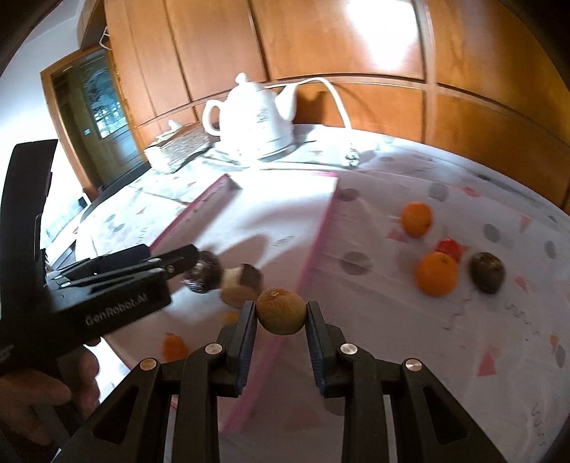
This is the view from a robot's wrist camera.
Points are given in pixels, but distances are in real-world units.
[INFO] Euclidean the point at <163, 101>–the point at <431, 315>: 44.3 in
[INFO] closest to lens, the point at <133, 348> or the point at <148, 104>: the point at <133, 348>
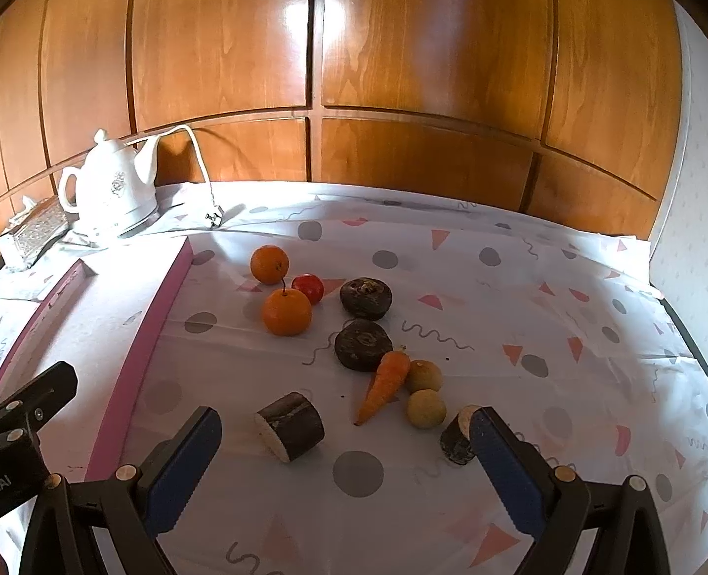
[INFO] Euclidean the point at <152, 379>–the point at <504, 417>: 10.7 in
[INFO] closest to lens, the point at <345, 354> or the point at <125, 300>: the point at <345, 354>
